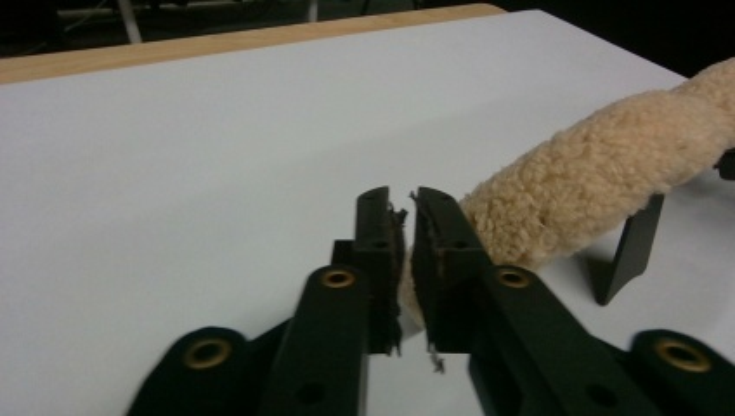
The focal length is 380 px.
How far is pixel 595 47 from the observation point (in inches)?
20.53

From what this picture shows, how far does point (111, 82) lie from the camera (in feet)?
0.986

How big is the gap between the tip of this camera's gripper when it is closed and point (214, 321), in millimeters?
116

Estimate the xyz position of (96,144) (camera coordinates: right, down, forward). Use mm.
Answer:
(-180, -42, 248)

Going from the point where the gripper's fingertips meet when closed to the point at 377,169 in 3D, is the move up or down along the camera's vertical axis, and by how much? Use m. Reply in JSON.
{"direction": "up", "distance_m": 0.030}

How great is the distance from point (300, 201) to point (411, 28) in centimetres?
34.0

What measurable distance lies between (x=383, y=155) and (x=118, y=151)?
18.0cm

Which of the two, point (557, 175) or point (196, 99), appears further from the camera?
point (196, 99)

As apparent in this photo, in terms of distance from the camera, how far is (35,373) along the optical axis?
0.151 meters

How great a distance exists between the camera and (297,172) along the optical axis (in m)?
0.257

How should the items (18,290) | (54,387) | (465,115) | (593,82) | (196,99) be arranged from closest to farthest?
(54,387), (18,290), (196,99), (465,115), (593,82)

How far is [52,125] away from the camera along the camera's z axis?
10.05 inches

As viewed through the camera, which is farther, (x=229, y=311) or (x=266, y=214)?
(x=266, y=214)

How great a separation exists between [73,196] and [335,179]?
6.06 inches

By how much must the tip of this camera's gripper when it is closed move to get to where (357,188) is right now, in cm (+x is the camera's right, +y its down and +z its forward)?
(-1.6, -1.6, 14.3)

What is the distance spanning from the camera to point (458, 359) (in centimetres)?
18.0

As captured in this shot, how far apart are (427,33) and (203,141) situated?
32.6 cm

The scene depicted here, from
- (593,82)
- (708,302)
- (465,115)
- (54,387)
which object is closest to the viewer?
(54,387)

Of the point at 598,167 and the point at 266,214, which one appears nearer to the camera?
the point at 598,167

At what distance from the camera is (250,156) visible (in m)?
0.261

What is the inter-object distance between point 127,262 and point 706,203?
1.342 feet

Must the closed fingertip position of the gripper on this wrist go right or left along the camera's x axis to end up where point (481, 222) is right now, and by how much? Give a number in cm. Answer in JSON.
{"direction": "right", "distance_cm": 2.0}

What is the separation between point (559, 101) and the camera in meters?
0.387

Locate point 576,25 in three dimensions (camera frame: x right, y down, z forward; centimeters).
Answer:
(35.3, -31.0, 63.2)

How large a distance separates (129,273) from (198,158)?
93mm

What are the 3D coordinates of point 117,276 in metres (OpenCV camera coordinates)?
(-0.124, 0.034, 0.185)

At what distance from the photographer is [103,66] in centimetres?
32.1
